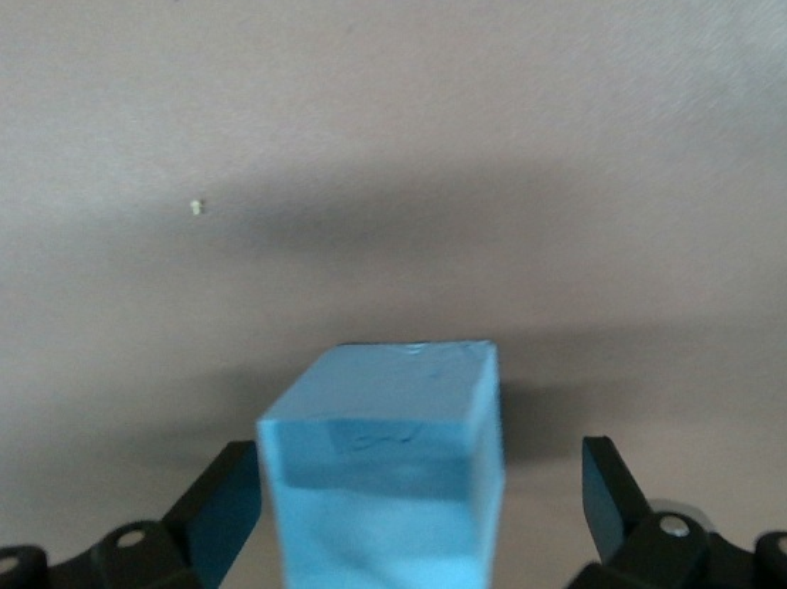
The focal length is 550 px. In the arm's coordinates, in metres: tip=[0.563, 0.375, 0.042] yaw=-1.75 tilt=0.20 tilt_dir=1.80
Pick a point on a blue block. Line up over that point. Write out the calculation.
Blue block: pixel (381, 469)
Where the gripper would land: (421, 450)
Offset right in the image ≈ -0.004 m
Offset up in the image ≈ 0.010 m, after correcting for the viewing angle (in raw pixels, the point is below the landing spot)
Image right, in the arm's axes = (cos(yaw), sin(yaw)) = (cos(-1.75), sin(-1.75)) = (-0.178, -0.984)
Image up, in the arm's axes = (-sin(yaw), cos(yaw)) = (0.984, -0.178)
Move = offset right × image right + offset up × image up = -0.004 × (-0.178, -0.984) + 0.010 × (0.984, -0.178) = (0.011, 0.002) m
Goal = tip + move = (0.563, 0.375) + (0.011, 0.002) = (0.574, 0.377) m
Distance to move = √(0.011² + 0.002²) = 0.011 m
Lined up already (within 0.02 m)? 0.011 < 0.02, so yes
